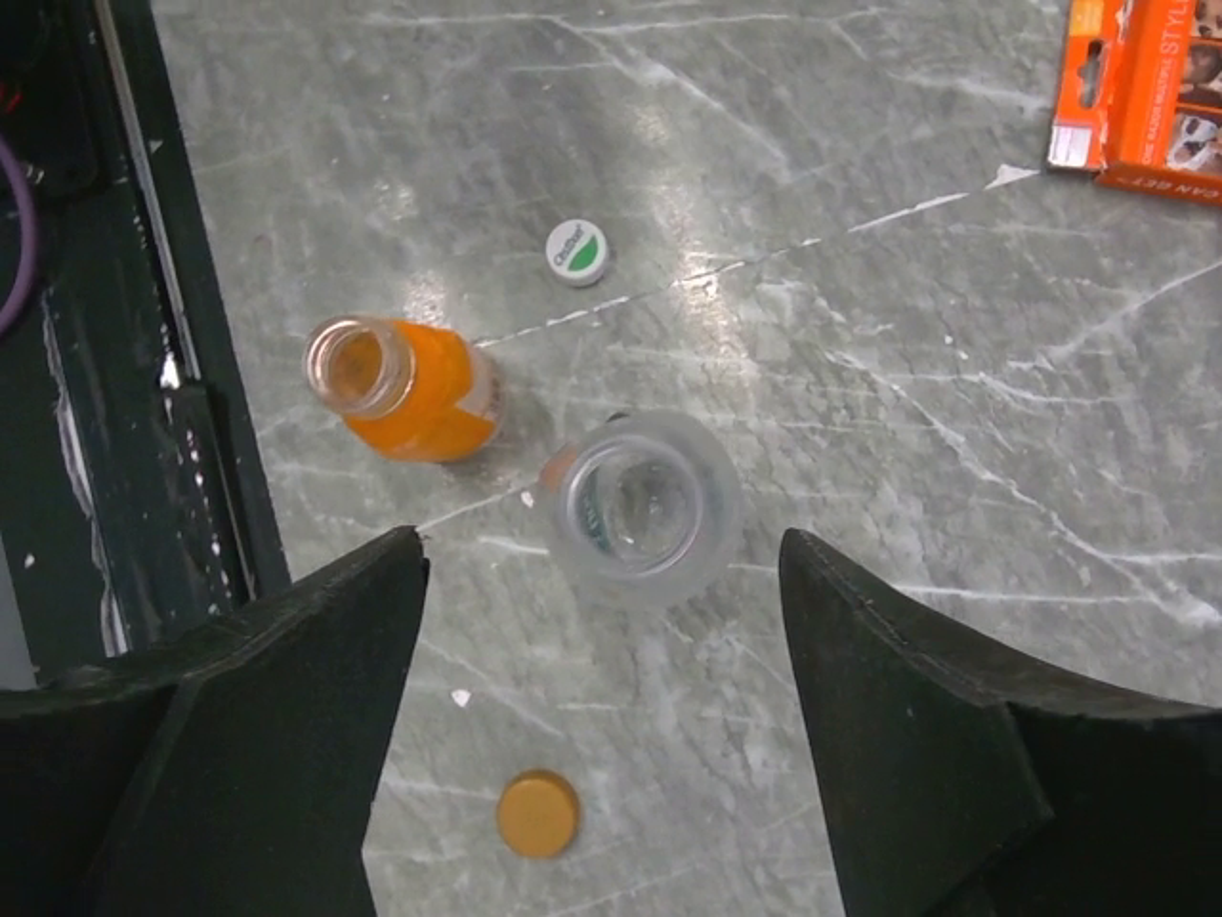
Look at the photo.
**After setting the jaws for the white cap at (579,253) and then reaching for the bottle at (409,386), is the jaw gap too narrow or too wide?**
Too narrow

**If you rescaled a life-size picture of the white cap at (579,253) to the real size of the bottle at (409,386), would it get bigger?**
Yes

